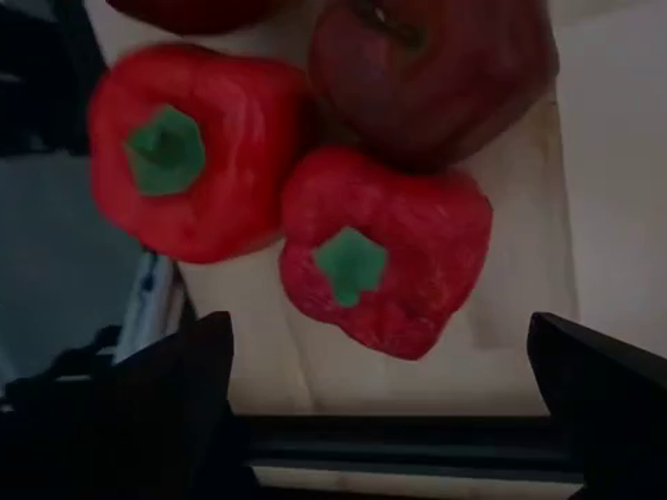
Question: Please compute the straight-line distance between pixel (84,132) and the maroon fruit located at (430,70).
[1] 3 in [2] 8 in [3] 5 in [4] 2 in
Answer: 2

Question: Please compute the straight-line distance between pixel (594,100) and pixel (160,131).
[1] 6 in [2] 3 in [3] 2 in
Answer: 1

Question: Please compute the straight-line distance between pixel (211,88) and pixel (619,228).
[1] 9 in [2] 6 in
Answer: 2

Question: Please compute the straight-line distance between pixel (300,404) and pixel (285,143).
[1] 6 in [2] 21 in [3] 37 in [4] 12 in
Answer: 1

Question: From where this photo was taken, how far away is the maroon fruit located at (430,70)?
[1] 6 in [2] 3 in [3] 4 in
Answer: 3

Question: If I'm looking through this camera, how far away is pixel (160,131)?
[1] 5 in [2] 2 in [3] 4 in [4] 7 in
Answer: 1

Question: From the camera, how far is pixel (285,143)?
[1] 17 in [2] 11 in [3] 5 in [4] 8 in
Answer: 3

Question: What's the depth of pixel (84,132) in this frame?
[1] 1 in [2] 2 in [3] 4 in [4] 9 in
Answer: 4

